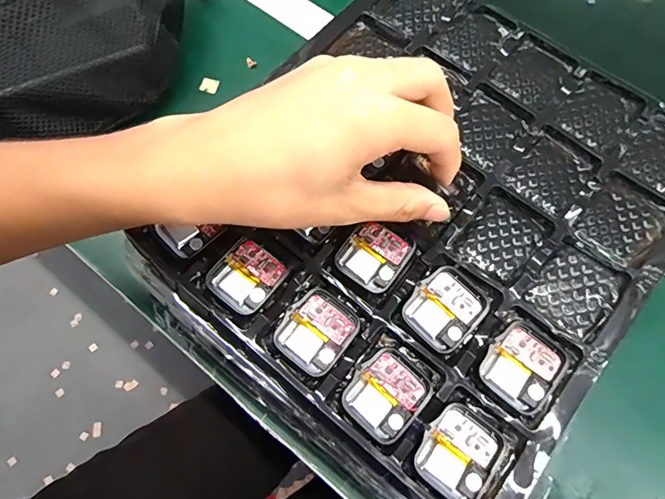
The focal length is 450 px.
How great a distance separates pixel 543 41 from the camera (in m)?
0.321

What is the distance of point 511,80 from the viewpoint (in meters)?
0.311

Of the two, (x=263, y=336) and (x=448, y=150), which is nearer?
(x=448, y=150)

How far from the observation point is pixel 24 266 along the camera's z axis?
103.6 centimetres

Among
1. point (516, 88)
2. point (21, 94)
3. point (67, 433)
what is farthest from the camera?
point (67, 433)

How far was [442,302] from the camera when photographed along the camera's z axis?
0.839 feet

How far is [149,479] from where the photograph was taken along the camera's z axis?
48.9 cm

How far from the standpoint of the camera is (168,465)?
50.3 cm

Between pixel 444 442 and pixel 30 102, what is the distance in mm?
385

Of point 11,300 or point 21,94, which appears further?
point 11,300

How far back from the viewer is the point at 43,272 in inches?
41.30

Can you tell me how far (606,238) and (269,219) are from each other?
20.3 cm

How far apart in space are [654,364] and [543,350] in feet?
0.601

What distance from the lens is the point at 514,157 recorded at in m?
0.291

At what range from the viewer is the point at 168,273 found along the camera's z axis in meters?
0.259

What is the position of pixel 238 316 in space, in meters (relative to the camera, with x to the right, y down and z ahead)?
(-0.053, 0.038, 0.253)

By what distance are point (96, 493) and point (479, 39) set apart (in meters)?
0.554

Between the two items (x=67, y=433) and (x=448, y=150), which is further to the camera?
(x=67, y=433)

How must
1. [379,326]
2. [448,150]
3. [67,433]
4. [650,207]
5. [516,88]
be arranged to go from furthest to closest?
1. [67,433]
2. [516,88]
3. [650,207]
4. [379,326]
5. [448,150]

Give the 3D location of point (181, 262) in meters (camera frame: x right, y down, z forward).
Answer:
(-0.087, 0.008, 0.259)

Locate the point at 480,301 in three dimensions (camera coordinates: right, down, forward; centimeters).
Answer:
(8.3, 2.9, 25.4)

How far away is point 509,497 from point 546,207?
0.541 ft

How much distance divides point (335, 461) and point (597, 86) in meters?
0.314
